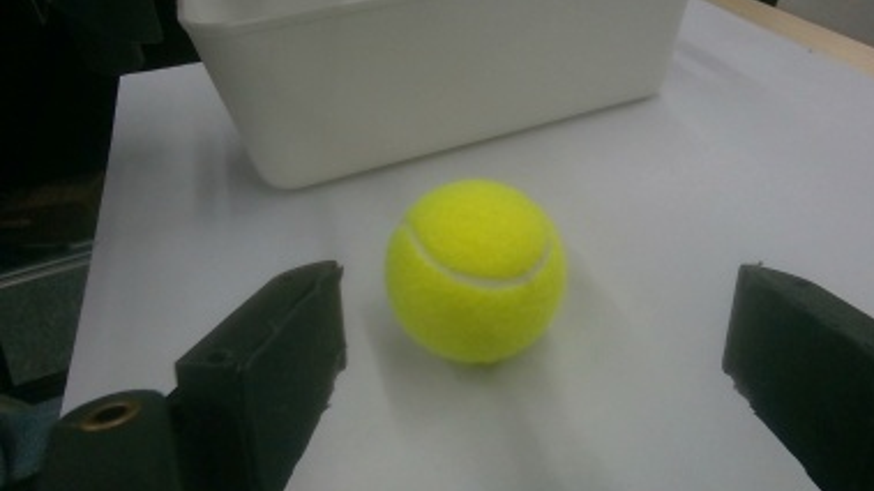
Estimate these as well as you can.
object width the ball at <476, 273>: 6 cm
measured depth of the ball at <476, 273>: 16 cm
